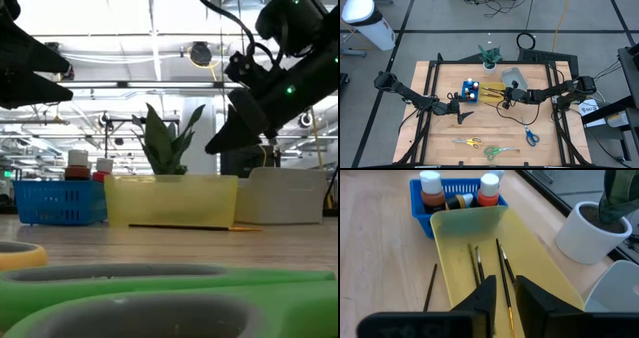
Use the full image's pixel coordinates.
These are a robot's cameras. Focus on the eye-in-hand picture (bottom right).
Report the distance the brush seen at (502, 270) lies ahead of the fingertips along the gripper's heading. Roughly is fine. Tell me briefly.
The brush seen at (502, 270): 12 centimetres.
